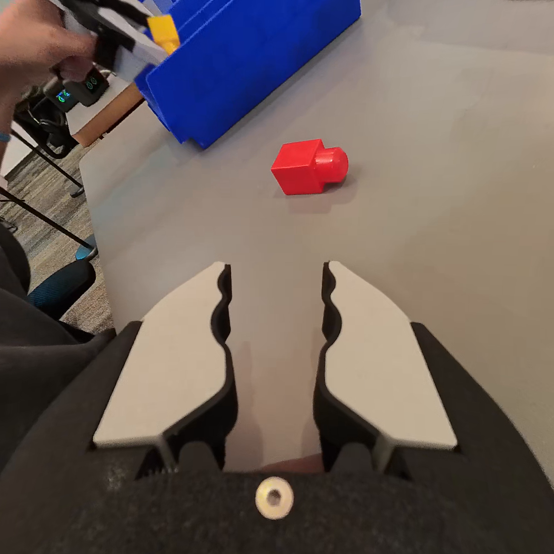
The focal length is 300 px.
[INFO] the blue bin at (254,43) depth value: 0.36 meters.
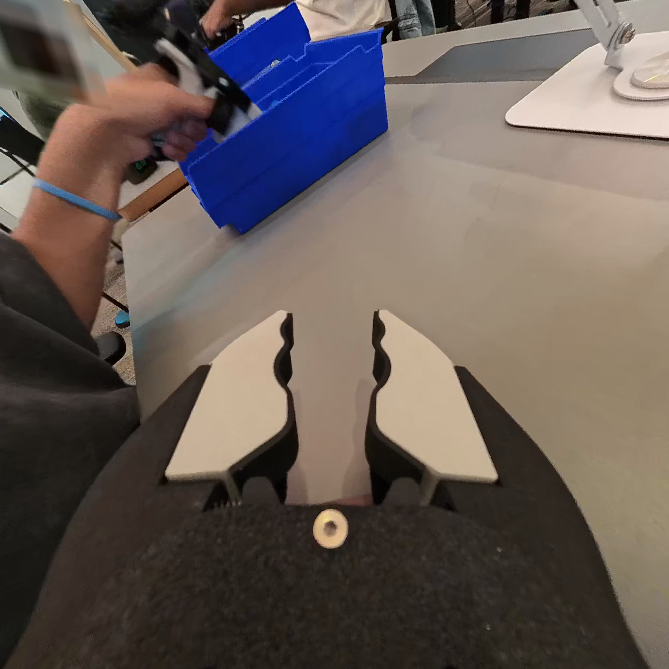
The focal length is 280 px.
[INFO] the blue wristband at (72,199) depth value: 0.28 meters.
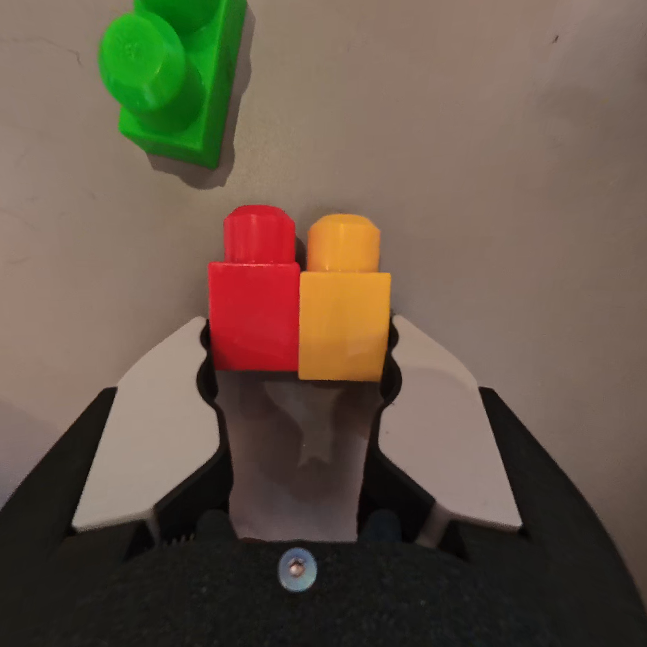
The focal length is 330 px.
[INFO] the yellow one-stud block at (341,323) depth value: 0.12 meters.
